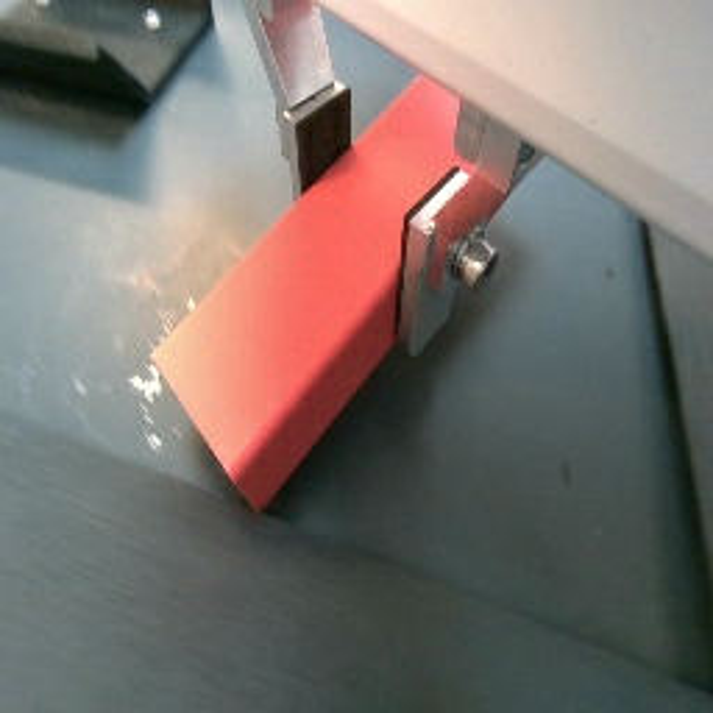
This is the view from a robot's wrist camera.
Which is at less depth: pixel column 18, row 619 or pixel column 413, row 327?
pixel column 18, row 619
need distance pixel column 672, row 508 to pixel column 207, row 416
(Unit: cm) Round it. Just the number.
14
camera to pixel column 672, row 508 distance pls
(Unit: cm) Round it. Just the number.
14
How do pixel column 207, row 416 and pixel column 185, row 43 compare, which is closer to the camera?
pixel column 207, row 416
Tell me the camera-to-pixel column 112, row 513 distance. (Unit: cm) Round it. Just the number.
11
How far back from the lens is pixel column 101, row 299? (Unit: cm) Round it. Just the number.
17
